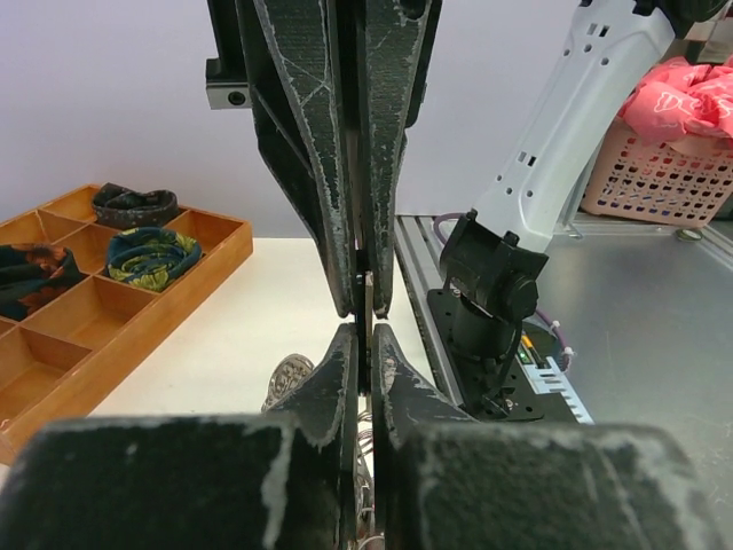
> I want to know how far point column 544, row 172 is from the camera. Report lengths in inches. A rough figure will do.
14 inches.
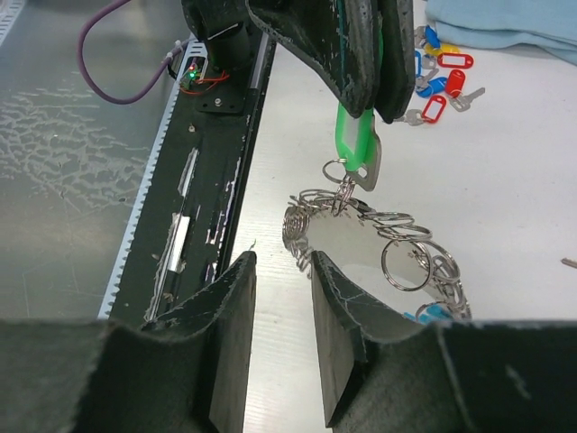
> I want to know how far point column 517, row 205 is from the camera. Report lengths in inches. A rough figure will do.
16 inches.
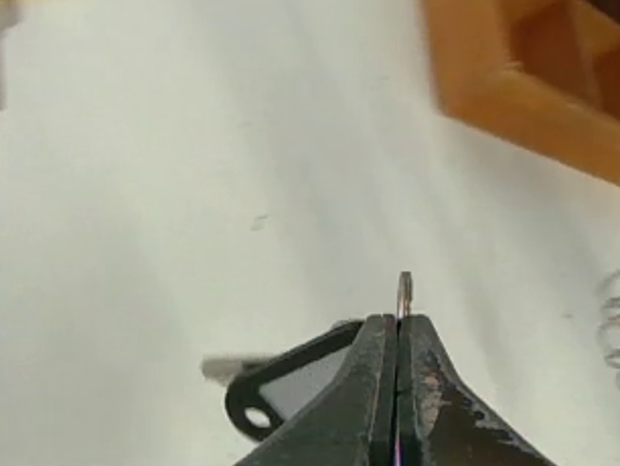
> I want to know how far point column 513, row 315 is from the camera. Report lengths in inches. A rough figure will do.
16 inches.
